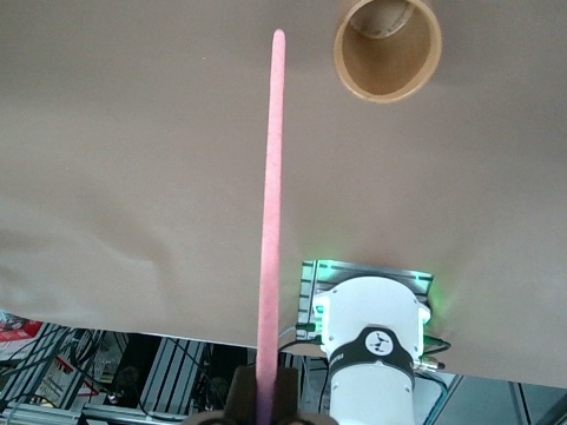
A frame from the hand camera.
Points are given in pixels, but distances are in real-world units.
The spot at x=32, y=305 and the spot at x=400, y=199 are 0.704 meters apart.
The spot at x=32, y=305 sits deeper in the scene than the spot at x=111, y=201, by 0.197 meters.
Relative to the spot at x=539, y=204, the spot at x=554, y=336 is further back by 0.169 meters.
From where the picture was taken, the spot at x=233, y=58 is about 0.495 meters away.
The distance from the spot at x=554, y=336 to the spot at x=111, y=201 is 0.738 meters.
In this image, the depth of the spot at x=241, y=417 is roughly 0.125 meters.
